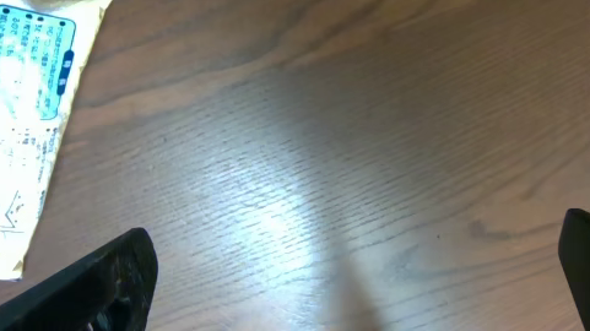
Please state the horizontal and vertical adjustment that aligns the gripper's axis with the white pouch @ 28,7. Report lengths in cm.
15.8 left; 3.6 up

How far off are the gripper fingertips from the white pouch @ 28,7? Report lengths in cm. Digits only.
20.4

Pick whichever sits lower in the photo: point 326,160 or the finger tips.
the finger tips

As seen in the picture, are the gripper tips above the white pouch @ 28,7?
no

